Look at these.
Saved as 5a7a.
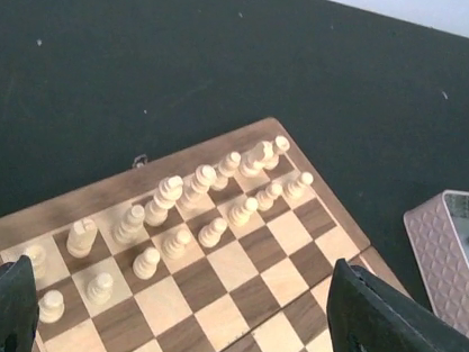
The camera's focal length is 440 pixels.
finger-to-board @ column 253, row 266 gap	9.7 inches
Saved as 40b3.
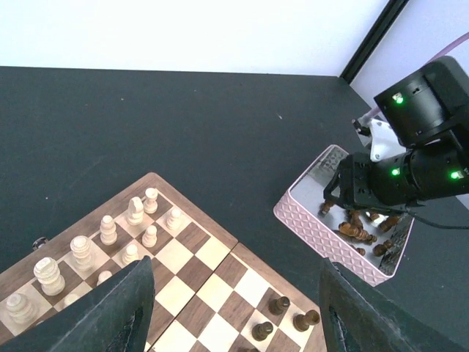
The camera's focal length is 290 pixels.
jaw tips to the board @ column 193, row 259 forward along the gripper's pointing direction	6.8 inches
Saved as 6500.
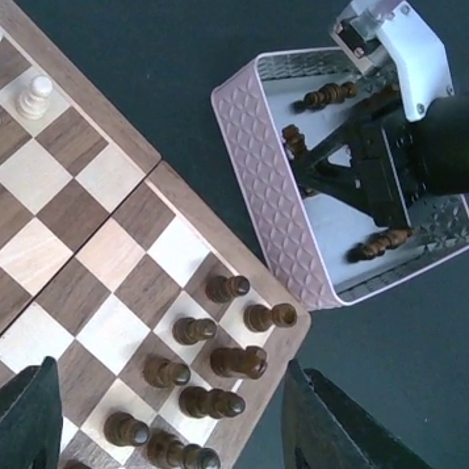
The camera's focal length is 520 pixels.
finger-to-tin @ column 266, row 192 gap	10.2 inches
